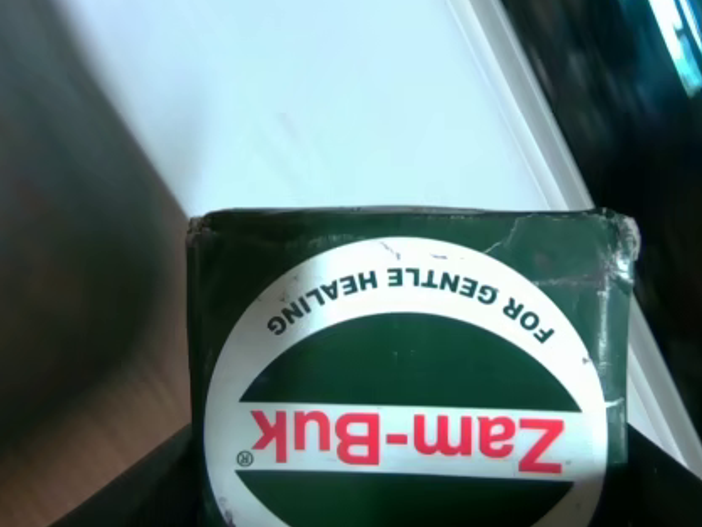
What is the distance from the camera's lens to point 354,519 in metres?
0.075

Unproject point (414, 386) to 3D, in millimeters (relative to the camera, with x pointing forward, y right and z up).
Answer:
(73, 9, -17)

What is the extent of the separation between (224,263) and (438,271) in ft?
0.097

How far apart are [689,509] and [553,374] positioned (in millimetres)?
21

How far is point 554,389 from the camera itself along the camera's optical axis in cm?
7.1

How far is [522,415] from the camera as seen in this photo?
72 millimetres

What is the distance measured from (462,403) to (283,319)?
2.7 cm

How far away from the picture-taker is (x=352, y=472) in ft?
0.245

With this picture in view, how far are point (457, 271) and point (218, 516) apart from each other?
4.7 centimetres

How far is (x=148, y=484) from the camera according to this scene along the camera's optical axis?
0.236ft

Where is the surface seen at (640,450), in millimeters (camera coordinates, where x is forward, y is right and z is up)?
(74, 41, -27)

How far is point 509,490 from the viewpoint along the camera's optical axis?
72mm

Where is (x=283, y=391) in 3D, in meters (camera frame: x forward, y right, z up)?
(0.076, -0.009, -0.017)

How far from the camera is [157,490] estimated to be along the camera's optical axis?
0.073 m

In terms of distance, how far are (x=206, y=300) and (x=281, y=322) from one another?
11 millimetres

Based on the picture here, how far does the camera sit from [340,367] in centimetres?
7.5

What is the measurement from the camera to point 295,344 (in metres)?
0.076
